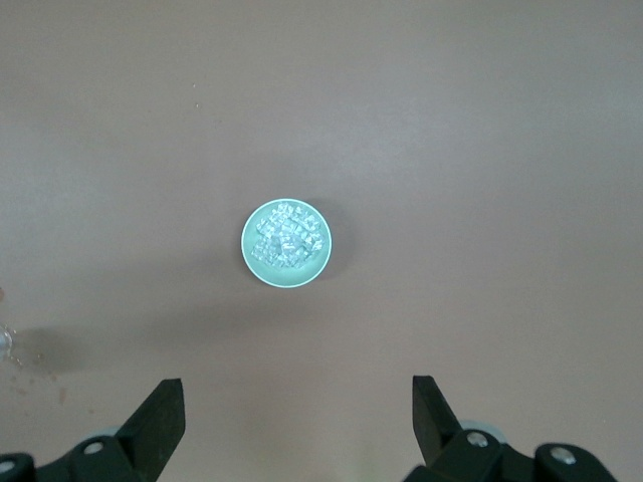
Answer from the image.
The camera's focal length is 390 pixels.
Along the gripper's pointing direction, how far is the fingertip plane from the green bowl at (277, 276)?
1. 444 mm
2. 309 mm
-> 1. 444 mm
what's the side-to-side gap from the fingers to the green bowl
1. left by 57 mm
2. right by 57 mm
-> 1. left by 57 mm
